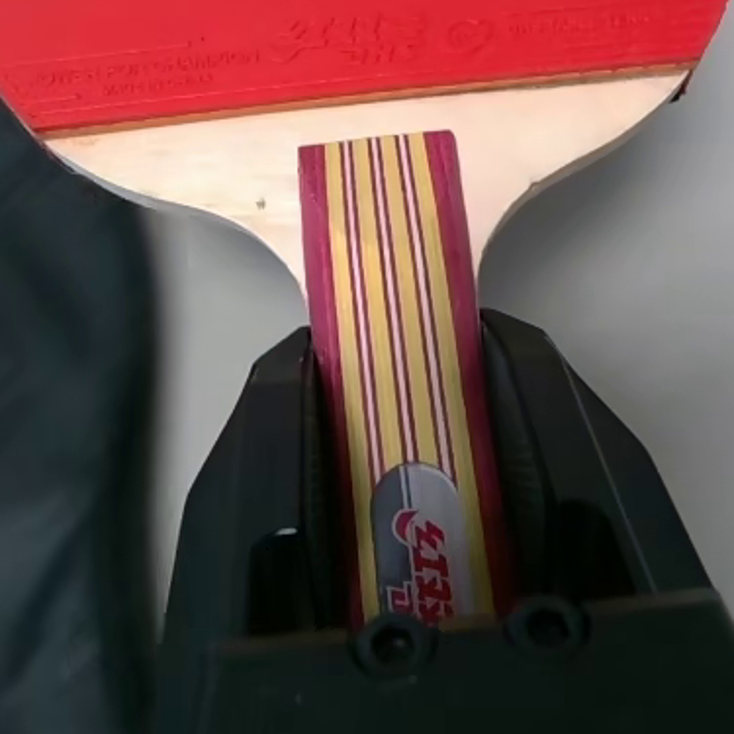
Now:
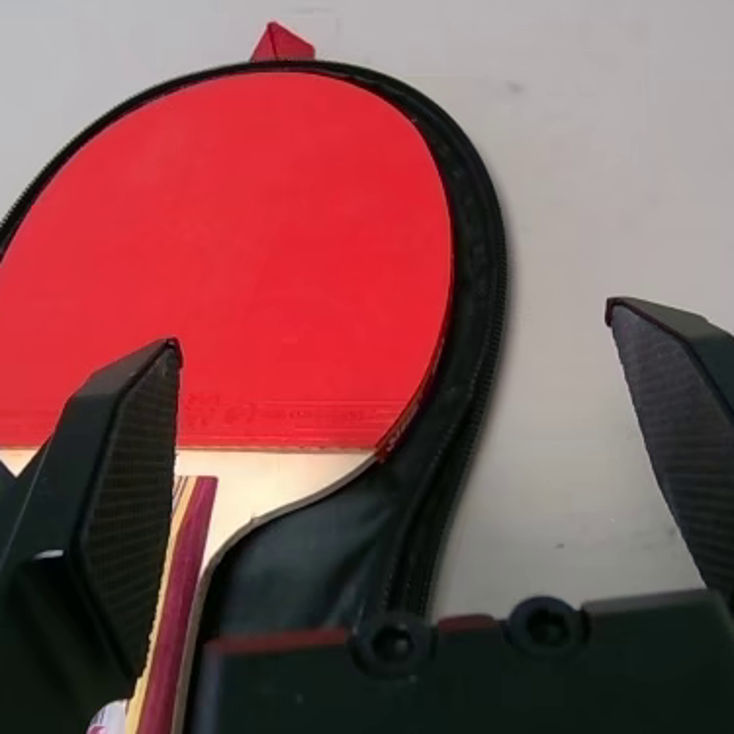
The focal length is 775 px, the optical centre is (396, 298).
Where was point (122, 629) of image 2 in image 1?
on the gripper
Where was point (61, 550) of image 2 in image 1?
on the gripper
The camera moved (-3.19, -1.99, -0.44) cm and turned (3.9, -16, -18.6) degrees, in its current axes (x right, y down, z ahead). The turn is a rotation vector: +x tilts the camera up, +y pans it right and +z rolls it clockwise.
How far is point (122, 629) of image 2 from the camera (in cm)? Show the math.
Same point in image 1: it moves with the camera, so can't triangulate
Depth: about 9.1 cm
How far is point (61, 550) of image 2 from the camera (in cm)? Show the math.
Same point in image 1: it moves with the camera, so can't triangulate
Depth: about 8.0 cm
